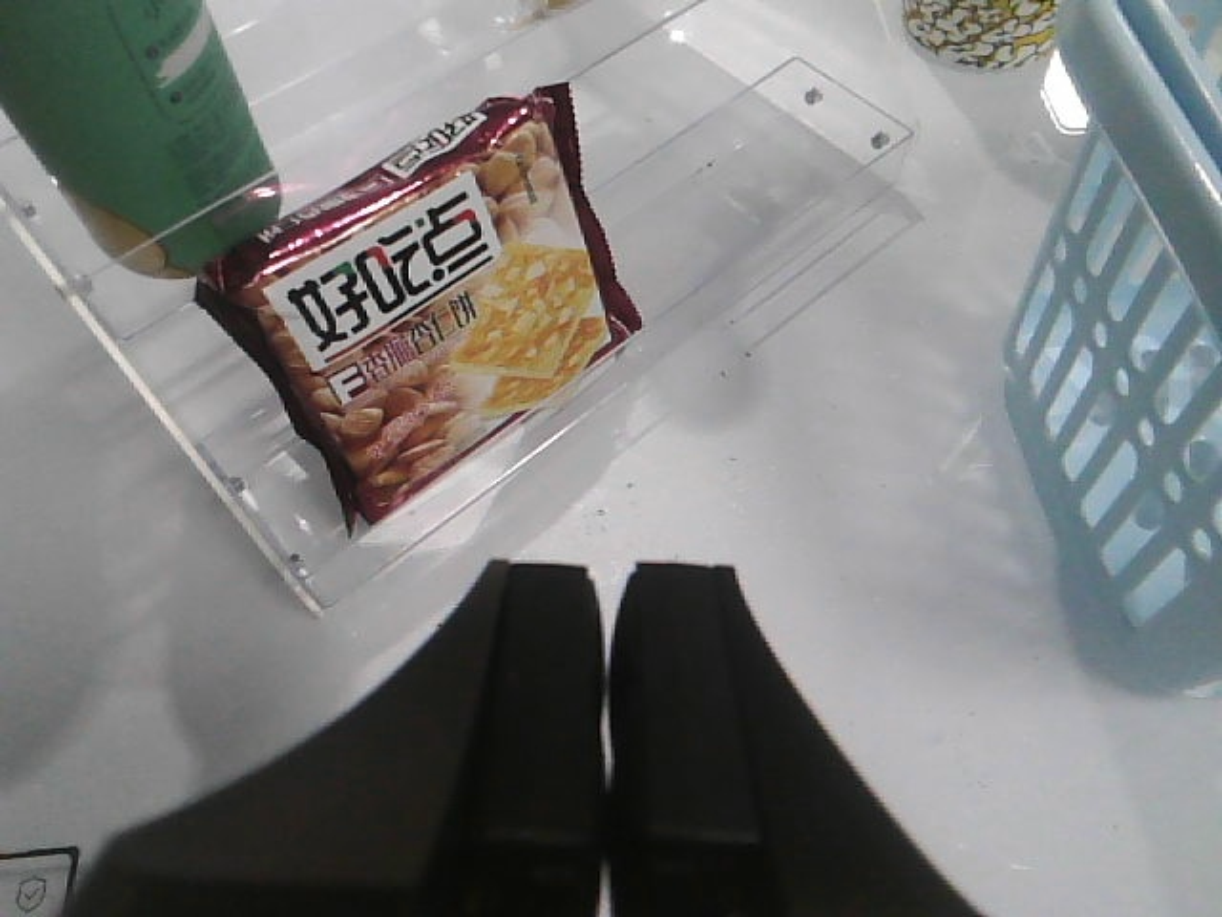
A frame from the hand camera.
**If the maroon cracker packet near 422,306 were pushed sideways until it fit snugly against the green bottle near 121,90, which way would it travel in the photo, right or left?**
Left

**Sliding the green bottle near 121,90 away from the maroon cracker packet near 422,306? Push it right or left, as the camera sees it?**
Left

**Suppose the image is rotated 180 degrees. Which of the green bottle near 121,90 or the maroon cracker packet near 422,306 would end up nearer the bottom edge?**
The green bottle

